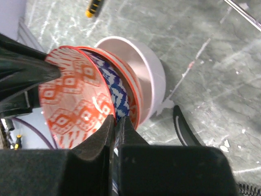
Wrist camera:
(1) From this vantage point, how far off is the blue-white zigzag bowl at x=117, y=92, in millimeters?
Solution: From the lens, the blue-white zigzag bowl at x=117, y=92 is about 138 millimeters away.
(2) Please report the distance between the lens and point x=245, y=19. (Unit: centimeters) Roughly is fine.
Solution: Point x=245, y=19 lies at roughly 16 centimeters from the camera.
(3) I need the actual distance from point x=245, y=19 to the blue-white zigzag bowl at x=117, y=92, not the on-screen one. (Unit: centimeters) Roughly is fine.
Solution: The Euclidean distance from point x=245, y=19 to the blue-white zigzag bowl at x=117, y=92 measures 14 centimeters.
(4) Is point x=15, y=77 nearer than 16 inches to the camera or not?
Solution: yes
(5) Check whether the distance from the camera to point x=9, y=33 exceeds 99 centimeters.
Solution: no
